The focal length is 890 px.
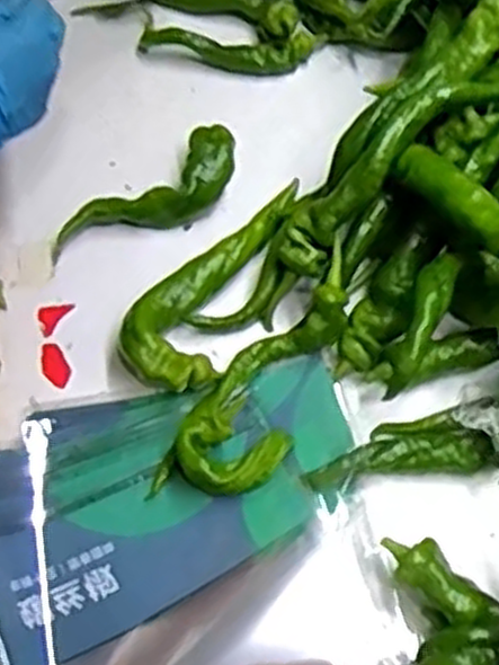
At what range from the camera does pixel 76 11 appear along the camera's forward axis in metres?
0.89

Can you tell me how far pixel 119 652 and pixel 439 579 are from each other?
22.0 cm

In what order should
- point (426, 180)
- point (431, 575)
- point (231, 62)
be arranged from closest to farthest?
1. point (431, 575)
2. point (426, 180)
3. point (231, 62)

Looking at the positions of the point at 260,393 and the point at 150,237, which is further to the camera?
the point at 150,237

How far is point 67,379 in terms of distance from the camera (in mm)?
707

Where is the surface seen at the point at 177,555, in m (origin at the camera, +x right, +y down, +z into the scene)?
(-0.052, 0.160, 0.623)

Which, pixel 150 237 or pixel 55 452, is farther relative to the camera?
pixel 150 237

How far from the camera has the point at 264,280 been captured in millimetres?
720

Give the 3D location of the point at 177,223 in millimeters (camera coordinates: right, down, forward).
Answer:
(-61, -90, 760)

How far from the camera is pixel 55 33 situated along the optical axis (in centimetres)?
66.3

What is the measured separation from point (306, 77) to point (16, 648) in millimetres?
560

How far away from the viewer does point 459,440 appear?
637mm

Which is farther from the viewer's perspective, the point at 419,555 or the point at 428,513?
the point at 428,513

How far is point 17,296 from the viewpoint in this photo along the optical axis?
2.452ft

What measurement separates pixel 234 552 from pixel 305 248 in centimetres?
23.4

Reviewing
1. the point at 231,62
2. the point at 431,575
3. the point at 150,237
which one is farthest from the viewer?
the point at 231,62

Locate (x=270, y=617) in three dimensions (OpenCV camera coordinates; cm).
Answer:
(1.6, 20.8, 63.1)

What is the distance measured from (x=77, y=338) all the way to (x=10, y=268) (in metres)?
0.09

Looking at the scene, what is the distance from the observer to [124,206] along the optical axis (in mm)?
759

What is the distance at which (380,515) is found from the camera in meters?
0.63

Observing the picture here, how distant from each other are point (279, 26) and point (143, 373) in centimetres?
35.9

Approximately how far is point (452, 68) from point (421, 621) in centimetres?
39.2

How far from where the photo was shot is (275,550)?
0.60 metres
